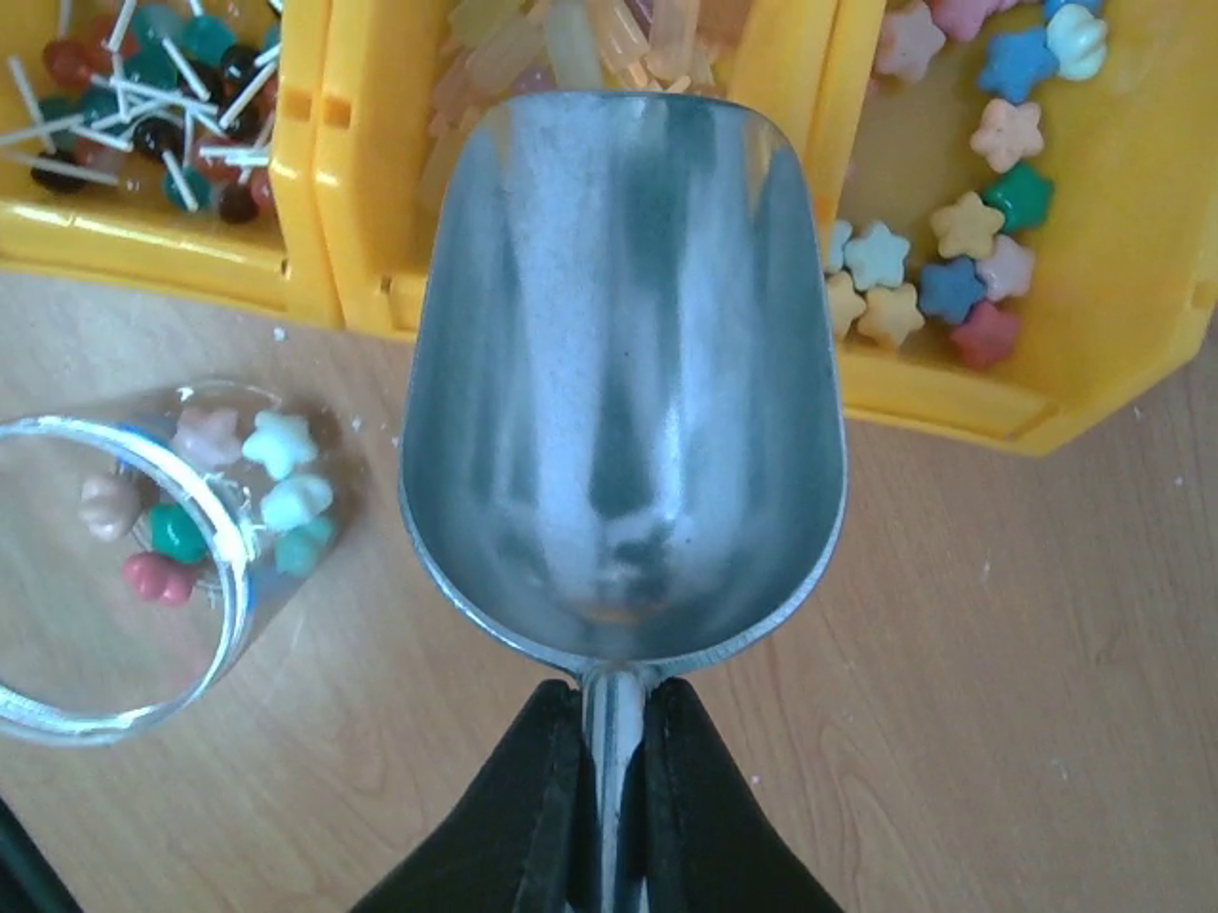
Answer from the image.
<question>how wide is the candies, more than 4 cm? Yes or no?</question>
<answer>No.</answer>
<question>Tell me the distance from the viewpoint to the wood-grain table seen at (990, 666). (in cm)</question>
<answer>Approximately 31.1 cm.</answer>
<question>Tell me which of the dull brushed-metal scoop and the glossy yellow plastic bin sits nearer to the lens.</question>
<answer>The dull brushed-metal scoop.</answer>
